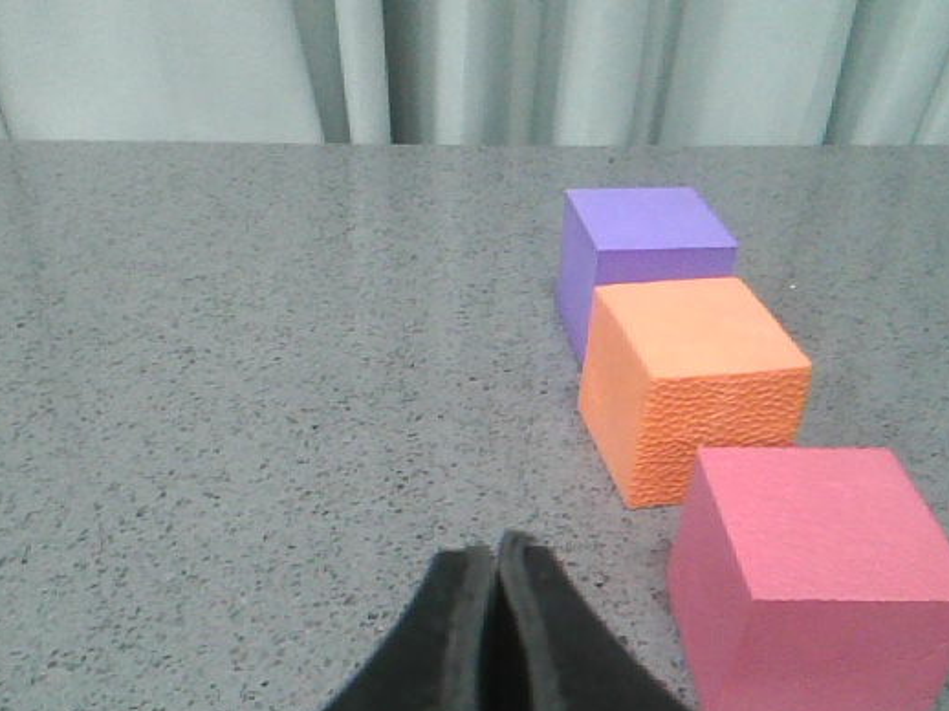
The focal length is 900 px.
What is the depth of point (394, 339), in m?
0.412
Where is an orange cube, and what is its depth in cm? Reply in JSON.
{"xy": [691, 367], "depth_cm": 29.9}
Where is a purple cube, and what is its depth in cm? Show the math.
Position in the image: (625, 237)
Endpoints: (558, 286), (702, 201)
Size in pixels = √((702 - 558)² + (286 - 201)²) = 167 px
Actual size ≈ 7.5 cm
Distance = focal length × actual size / size in pixels = 900 × 7.5 / 167 = 40.4 cm
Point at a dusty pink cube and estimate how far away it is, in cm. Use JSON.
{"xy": [829, 603], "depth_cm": 22.2}
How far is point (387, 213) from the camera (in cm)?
52.0
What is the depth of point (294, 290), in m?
0.445
